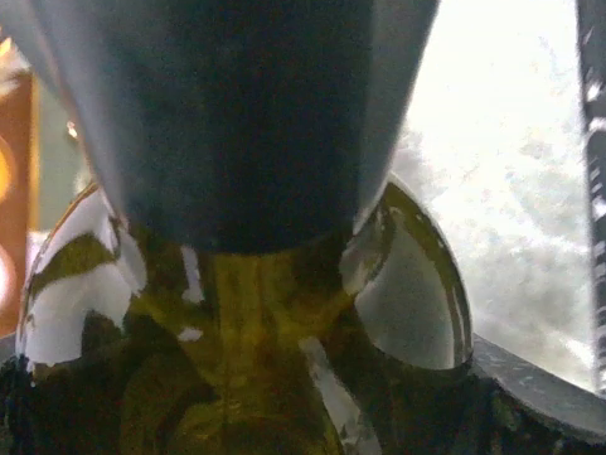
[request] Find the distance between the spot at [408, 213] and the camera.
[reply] 3.7 in or so.
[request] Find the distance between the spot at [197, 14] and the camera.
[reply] 1.8 in or so.
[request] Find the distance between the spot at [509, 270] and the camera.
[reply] 11.7 in or so.
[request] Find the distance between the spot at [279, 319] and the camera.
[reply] 3.0 in or so.
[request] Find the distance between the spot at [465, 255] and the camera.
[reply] 12.4 in or so.
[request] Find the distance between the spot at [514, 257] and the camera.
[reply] 11.7 in or so.
